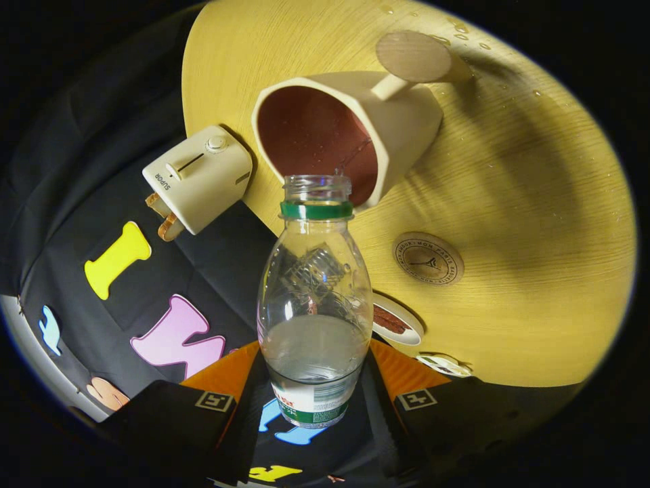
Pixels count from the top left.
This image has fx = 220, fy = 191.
Prompt: the depth at the bottle at 314,305? Answer in cm. Digits only.
Response: 8.6

Prompt: the depth at point 267,307? Answer in cm. Digits only.
Response: 9.1

Prompt: the depth at the cup at 346,131? Answer in cm. Digits only.
Response: 12.4

Prompt: the depth at point 232,388? Answer in cm. Digits only.
Response: 7.4

Prompt: the depth at point 251,320? Answer in cm. Digits only.
Response: 53.6

Prompt: the depth at the toaster at 197,177? Answer in cm. Digits only.
Response: 25.9

Prompt: In terms of distance from the camera, does point 393,297 exceed point 349,375?
Response: Yes.

Prompt: How far apart are point 393,297 and the cup at 346,131 in real space, point to point? Answer in cm. Digits only.
Response: 36.1

